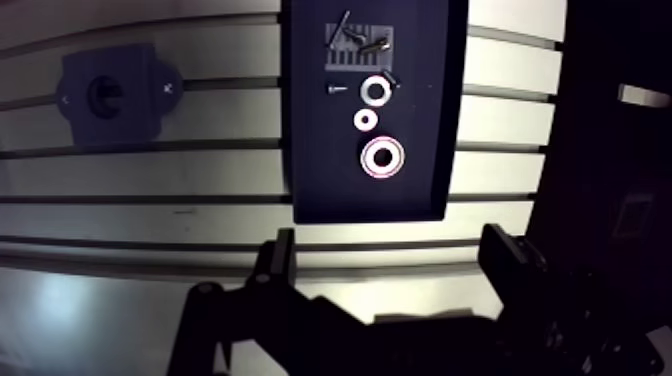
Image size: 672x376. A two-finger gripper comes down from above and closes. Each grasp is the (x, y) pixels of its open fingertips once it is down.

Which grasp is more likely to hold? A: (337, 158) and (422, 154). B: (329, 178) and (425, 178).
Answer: A

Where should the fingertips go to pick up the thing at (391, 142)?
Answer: [[352, 173], [409, 137]]

